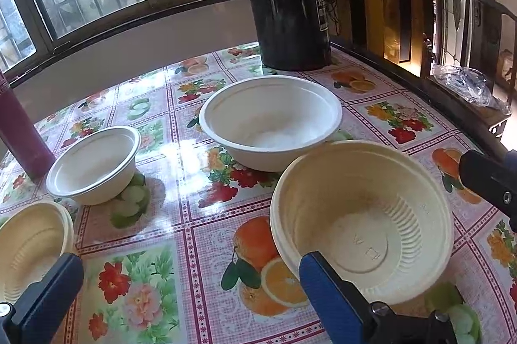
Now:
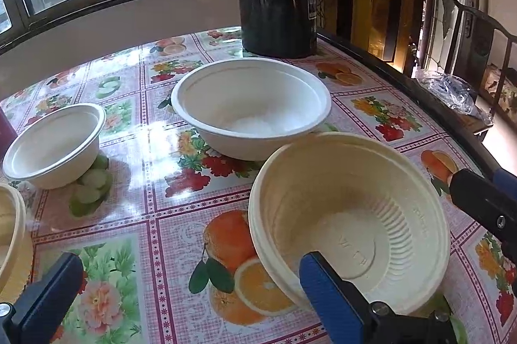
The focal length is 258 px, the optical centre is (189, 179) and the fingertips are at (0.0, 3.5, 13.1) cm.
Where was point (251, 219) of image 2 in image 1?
[273, 223]
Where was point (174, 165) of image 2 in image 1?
[205, 179]
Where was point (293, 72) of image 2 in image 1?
[308, 86]
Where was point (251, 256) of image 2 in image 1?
[275, 256]
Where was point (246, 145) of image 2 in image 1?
[267, 158]
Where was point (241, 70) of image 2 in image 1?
[261, 88]
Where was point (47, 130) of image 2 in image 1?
[86, 152]
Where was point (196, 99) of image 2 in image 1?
[221, 118]
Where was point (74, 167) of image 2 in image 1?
[114, 184]
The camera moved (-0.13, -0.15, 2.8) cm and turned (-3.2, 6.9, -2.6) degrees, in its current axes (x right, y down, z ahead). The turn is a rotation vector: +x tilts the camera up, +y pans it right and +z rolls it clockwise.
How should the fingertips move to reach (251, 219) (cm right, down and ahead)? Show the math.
In image 1: (273, 223)
Lens distortion: too large to triangulate
Estimated depth ~ 14.0 cm
Right of the camera = (x - centre x) * depth / focal length = (251 - 189) * 14.0 / 258 = 3.4 cm
Down from the camera = (y - centre y) * depth / focal length = (219 - 179) * 14.0 / 258 = 2.2 cm
Offset = (right, down, depth) - fingertips = (3.4, 2.2, 14.0) - (0.0, 3.5, 13.1) = (3.4, -1.3, 0.9) cm
Would the fingertips close on that exact spot? maybe
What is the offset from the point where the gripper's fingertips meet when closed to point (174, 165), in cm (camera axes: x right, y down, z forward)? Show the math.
In image 1: (205, 179)
Lens distortion: small
With the camera's turn undone = (205, 179) rotated by (3.2, -6.9, 2.6) degrees = (174, 165)
Parallax in x = 174 - 174 = 0 px, too small to triangulate
Estimated depth ~ 25.0 cm
Right of the camera = (x - centre x) * depth / focal length = (174 - 189) * 25.0 / 258 = -1.5 cm
Down from the camera = (y - centre y) * depth / focal length = (165 - 179) * 25.0 / 258 = -1.4 cm
Offset = (right, down, depth) - fingertips = (-1.5, -1.4, 25.0) - (0.0, 3.5, 13.1) = (-1.5, -4.9, 11.9) cm
Would the fingertips close on that exact spot? no
